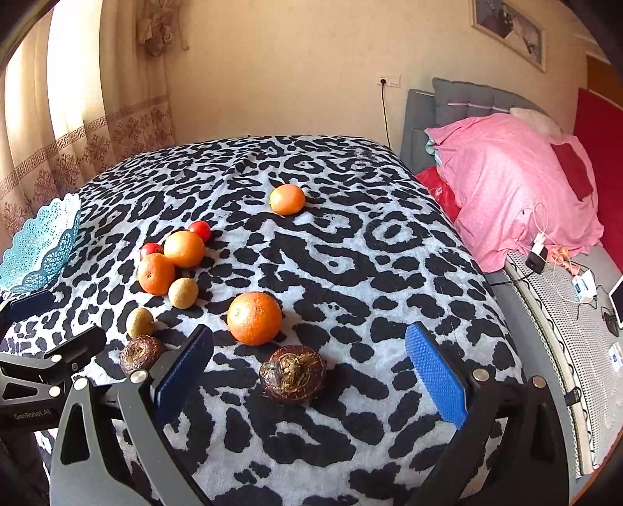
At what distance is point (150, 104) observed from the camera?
1.06 m

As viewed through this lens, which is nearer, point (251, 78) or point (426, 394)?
point (426, 394)

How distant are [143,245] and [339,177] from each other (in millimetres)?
293

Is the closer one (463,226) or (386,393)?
(386,393)

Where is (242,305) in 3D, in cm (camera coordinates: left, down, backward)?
(4.6, 3.3, -15.7)

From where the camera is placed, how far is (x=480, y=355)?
5.82 inches

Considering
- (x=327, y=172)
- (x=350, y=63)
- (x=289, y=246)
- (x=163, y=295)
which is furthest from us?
(x=350, y=63)

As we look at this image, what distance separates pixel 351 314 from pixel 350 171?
25.4 centimetres

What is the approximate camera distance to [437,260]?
0.746ft

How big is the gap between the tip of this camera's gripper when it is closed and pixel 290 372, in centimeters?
3.4

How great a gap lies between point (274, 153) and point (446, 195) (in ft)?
3.63

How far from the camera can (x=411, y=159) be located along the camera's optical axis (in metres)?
1.47

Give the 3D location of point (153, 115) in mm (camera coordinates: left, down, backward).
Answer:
(1044, -949, -1152)

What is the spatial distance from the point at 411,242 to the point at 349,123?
151.5 centimetres

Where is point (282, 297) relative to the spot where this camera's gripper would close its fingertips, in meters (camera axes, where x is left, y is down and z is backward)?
(0.024, -0.003, -0.071)

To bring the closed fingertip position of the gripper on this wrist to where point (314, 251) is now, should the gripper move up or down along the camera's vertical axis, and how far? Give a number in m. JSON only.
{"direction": "up", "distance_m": 0.042}

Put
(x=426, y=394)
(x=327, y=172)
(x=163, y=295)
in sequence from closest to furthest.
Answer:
(x=426, y=394) < (x=163, y=295) < (x=327, y=172)

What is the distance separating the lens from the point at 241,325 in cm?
15.1

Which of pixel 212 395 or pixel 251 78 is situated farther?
pixel 251 78

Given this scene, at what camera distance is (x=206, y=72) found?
1.14 m

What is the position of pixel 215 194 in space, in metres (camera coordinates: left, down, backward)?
(0.132, -0.088, -0.312)

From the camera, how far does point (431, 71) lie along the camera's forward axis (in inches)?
46.32

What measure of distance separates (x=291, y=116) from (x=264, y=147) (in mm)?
1205

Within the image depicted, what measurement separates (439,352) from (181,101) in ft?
6.15

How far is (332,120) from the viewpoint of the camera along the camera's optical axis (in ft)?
4.73

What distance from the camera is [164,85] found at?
43.60 inches

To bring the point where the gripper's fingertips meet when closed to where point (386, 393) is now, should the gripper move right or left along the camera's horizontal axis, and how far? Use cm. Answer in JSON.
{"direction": "right", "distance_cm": 5.1}
